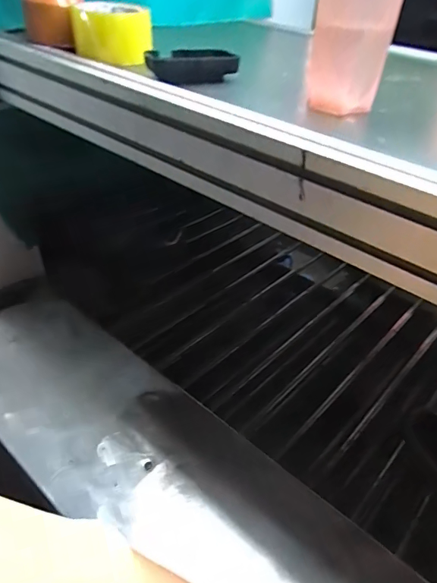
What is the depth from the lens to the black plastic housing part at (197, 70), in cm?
49.7
